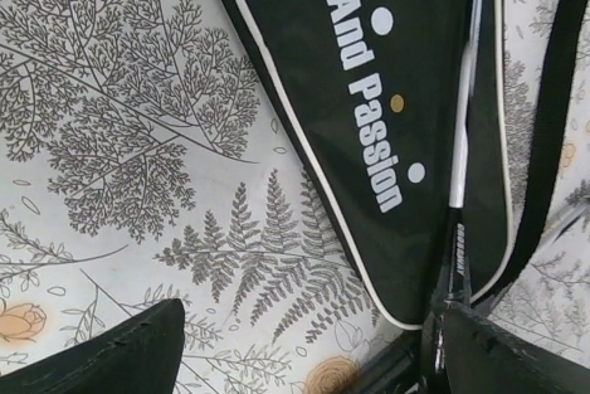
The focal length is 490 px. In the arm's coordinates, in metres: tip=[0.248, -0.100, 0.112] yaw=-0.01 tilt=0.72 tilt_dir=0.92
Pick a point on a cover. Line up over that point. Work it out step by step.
Cover: at (340, 92)
Where the gripper would land: (212, 228)
Gap right in the picture ≈ 0.057 m
Gap up in the picture ≈ 0.064 m
Picture right, in the arm's axes = (cos(yaw), sin(yaw)) = (cos(-0.01), sin(-0.01)) = (1.000, -0.010)
Picture up, in the arm's axes = (-sin(yaw), cos(yaw)) = (0.010, 1.000)
Move = gap right × picture right + gap up × picture up = 0.057 × (1.000, -0.010) + 0.064 × (0.010, 1.000) = (0.058, 0.063) m
Target = tip + move = (0.248, -0.100) + (0.058, 0.063) = (0.306, -0.037) m
Distance to move = √(0.058² + 0.063²) = 0.086 m
Lined up to begin with (within 0.02 m)? 0.086 ≥ 0.02, so no
